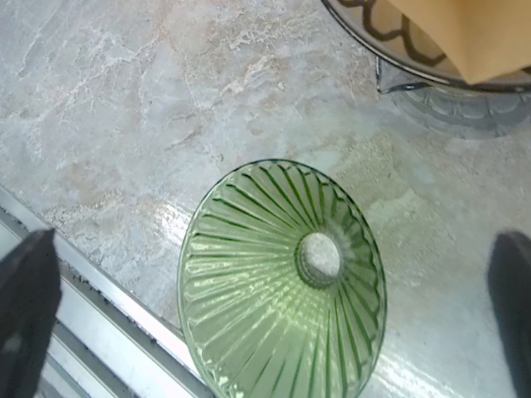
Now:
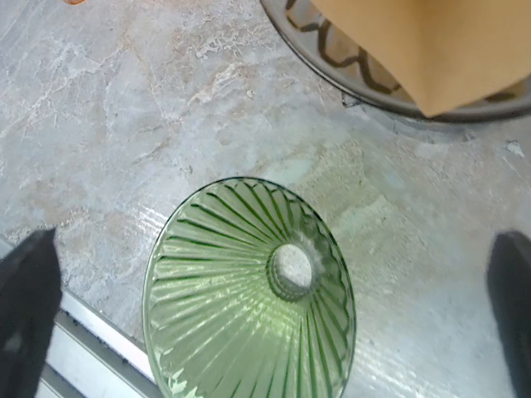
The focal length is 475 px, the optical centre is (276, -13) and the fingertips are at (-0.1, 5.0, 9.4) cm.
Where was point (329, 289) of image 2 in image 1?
[359, 274]
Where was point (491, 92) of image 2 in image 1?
out of view
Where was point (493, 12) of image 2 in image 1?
out of view
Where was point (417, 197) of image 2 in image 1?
[446, 192]
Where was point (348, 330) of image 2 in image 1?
[379, 312]
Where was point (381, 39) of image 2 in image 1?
[425, 13]
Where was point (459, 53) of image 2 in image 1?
[499, 30]
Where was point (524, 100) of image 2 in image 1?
out of view
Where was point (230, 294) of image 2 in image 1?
[258, 277]
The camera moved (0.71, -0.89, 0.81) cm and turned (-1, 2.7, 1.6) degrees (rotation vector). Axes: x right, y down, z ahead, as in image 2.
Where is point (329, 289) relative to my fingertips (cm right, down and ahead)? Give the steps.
Match in image 1: (359, 274)
Lens distortion: small
With the camera's turn undone = (359, 274) rotated by (1, -2.7, -1.6) degrees = (343, 259)
Shift in y = 259 - 289 = -30 px
Pixels from centre = 259 - (-13) = 272 px
Depth = (focal length * move down - pixels from centre * move ahead) / shift = (475 * (-0.89) - 272 * 0.81) / (-30) = (-422.75 - 220.32) / (-30) = -643.07 / (-30) = 21.4 cm
Right of the camera ~ 2.4 cm
Down from the camera ~ 12.8 cm
From the fingertips = (right, down, depth) - fingertips = (2.4, 12.8, 21.4) - (-0.1, 5.0, 9.4) = (2.5, 7.8, 12.0) cm
Between the fingers? no
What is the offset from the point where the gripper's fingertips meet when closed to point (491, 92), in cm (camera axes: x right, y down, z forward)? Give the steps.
Match in image 1: out of view, so can't triangulate
Depth by eye ~ 10.5 cm
Right of the camera = (x - centre x) * depth / focal length = (491 - 276) * 10.5 / 475 = 4.8 cm
Down from the camera = (y - centre y) * depth / focal length = (92 - (-13)) * 10.5 / 475 = 2.3 cm
From the fingertips = (right, down, depth) - fingertips = (4.8, 2.3, 10.5) - (-0.1, 5.0, 9.4) = (4.9, -2.7, 1.1) cm
Between the fingers? no
